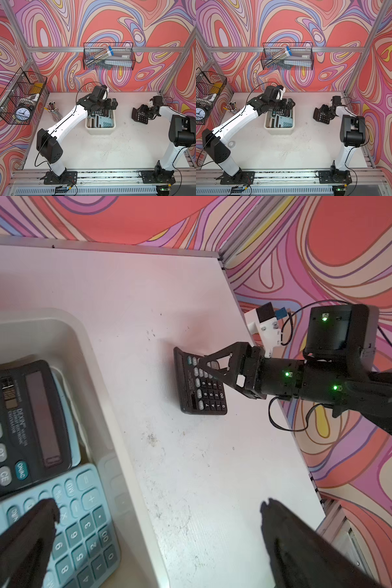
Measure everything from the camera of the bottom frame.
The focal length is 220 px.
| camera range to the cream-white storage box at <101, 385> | 20.5 centimeters |
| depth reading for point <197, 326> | 52.2 centimeters |
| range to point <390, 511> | 59.6 centimeters |
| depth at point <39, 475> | 19.9 centimeters |
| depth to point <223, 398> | 46.7 centimeters |
